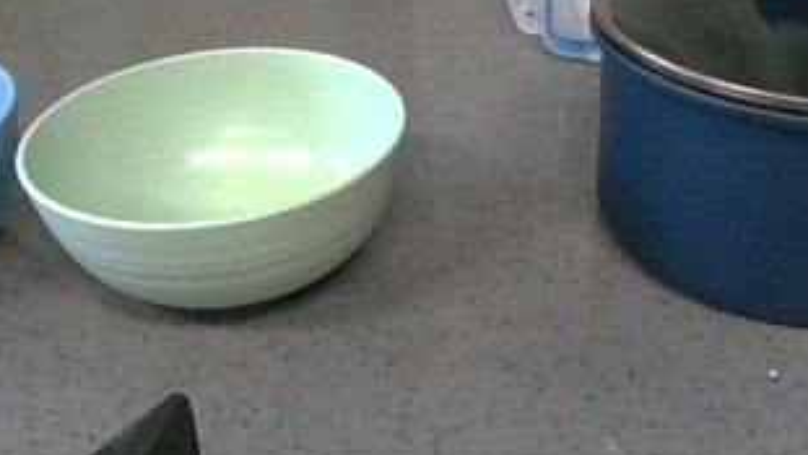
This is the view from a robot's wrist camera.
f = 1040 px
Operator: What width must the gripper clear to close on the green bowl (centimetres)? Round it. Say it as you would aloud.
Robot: twelve centimetres
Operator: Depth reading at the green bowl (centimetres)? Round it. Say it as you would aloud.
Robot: forty-two centimetres
